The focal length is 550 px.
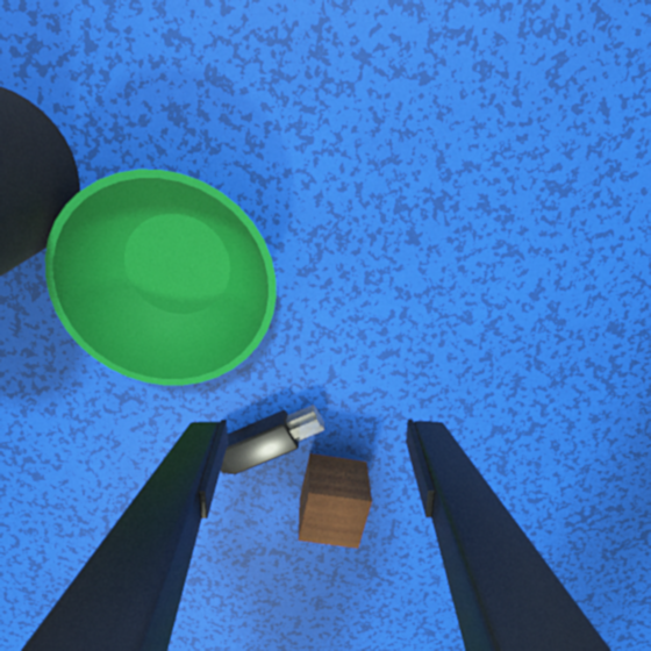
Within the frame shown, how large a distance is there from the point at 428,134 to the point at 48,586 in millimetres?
321

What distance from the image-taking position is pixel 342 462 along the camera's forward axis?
28.3cm

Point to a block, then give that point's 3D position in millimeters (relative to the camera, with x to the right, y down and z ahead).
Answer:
(334, 501), at (4, 83, 259)

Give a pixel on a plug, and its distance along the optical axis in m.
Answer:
[269,438], 0.264 m

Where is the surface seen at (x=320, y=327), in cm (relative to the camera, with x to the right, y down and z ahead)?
(-0.2, 0.1, 25.6)

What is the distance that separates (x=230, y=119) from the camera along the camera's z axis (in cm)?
21.9

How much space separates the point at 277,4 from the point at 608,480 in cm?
28.1

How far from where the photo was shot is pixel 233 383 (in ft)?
0.88

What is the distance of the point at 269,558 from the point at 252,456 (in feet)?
0.28

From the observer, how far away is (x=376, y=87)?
0.21 m

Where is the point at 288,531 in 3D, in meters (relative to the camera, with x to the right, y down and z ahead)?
(-0.020, 0.115, 0.306)

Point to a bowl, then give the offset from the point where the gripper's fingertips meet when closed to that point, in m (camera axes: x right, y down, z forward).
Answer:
(161, 277), offset (-0.070, -0.048, 0.102)

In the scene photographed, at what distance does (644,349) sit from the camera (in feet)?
0.87

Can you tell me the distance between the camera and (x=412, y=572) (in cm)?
32.1

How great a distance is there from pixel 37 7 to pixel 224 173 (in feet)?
0.29

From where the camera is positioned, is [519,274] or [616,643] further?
[616,643]

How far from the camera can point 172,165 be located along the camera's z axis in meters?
0.23

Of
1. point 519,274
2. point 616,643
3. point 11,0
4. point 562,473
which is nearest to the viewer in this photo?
point 11,0

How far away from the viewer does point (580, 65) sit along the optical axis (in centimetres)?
21.3

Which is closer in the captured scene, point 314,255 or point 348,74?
point 348,74
